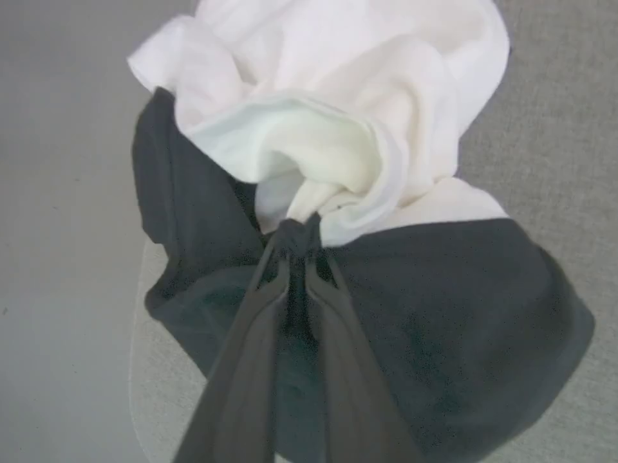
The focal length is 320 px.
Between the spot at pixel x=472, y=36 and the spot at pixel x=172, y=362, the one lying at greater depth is the spot at pixel x=172, y=362.
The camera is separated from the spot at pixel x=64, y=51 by 69.9 cm.
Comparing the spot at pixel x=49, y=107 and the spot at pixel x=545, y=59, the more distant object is the spot at pixel x=49, y=107.
